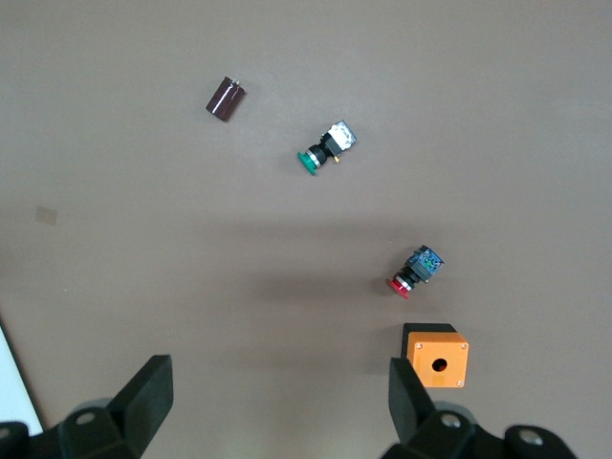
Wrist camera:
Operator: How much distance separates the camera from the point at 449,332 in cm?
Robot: 56 centimetres
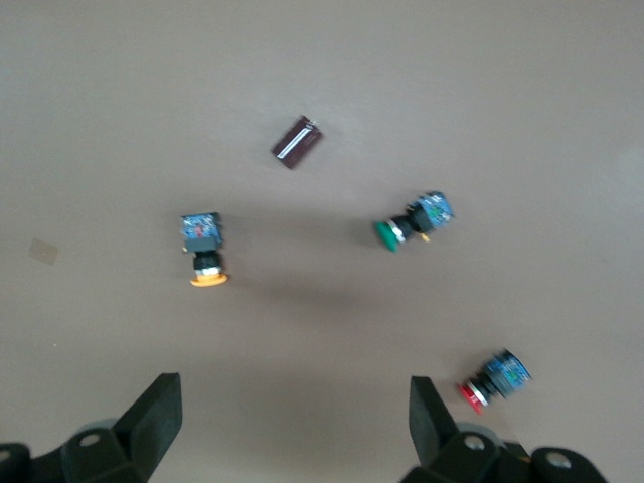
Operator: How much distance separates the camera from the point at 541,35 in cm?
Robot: 41 centimetres
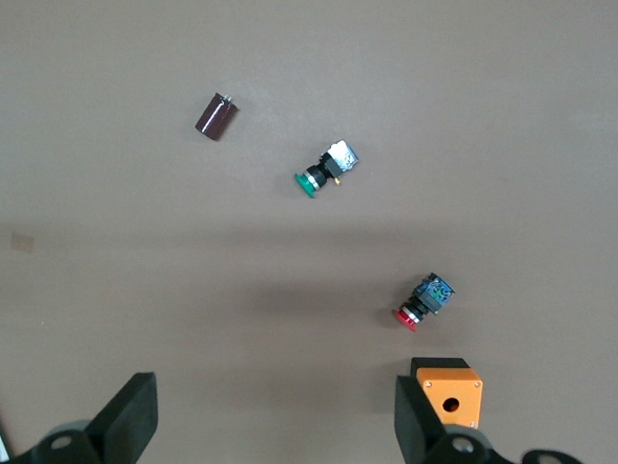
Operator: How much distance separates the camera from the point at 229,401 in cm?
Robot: 59 centimetres
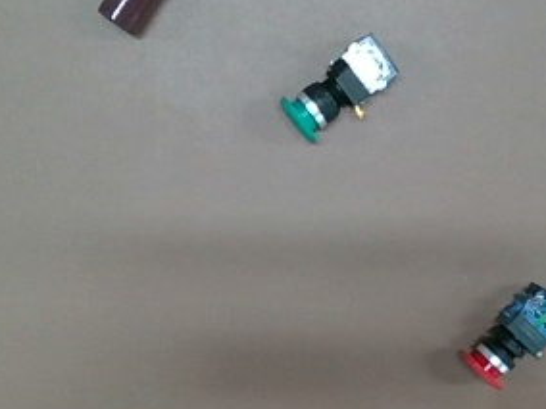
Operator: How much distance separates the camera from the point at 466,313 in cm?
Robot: 55 centimetres
